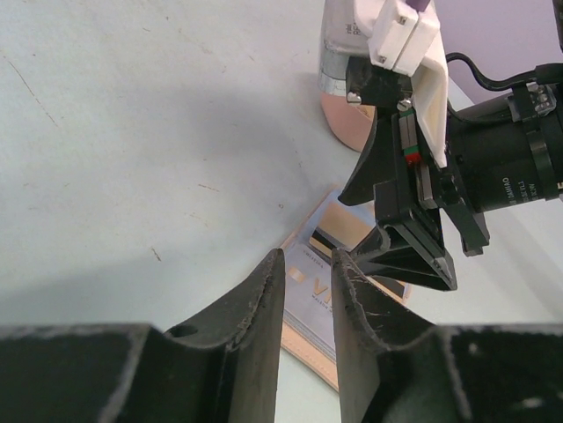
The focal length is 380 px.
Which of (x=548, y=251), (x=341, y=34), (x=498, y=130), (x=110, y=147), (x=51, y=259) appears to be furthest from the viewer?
(x=548, y=251)

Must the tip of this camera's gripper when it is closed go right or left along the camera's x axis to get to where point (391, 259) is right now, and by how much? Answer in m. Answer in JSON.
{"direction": "right", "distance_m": 0.055}

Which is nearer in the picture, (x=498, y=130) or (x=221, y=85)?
(x=498, y=130)

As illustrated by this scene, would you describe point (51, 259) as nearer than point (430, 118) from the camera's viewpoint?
No

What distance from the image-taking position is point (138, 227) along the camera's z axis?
9.38 inches

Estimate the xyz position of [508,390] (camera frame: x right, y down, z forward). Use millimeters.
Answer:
(18, 14, 28)

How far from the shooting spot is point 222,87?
35.6cm

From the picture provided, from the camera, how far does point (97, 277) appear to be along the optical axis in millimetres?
211

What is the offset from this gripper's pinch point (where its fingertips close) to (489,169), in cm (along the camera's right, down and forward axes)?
(8.9, -3.8, 2.4)

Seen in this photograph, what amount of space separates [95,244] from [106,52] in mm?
180

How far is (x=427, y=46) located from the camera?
0.420 ft

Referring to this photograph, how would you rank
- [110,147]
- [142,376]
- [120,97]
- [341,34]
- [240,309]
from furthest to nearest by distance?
[120,97] → [110,147] → [341,34] → [240,309] → [142,376]

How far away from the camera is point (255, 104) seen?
0.365m

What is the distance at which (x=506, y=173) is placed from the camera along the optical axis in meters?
0.171

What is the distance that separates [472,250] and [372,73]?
0.424 feet

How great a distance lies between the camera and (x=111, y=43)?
1.069 ft

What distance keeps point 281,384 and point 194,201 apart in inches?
5.21

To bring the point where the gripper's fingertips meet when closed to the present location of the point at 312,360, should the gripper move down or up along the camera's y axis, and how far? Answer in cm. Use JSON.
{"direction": "down", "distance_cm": 7.3}

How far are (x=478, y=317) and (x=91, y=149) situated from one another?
0.336 metres

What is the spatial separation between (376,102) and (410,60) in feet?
0.074

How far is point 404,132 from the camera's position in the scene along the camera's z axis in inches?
7.06

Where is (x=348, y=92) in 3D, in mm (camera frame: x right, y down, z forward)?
(26, -46, 144)

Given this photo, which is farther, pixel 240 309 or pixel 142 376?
pixel 240 309

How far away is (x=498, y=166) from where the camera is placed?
0.562 ft

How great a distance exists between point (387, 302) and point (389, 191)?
3.42 inches

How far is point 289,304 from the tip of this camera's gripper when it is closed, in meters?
0.101

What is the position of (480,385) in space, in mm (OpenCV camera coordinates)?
(16, 14, 29)
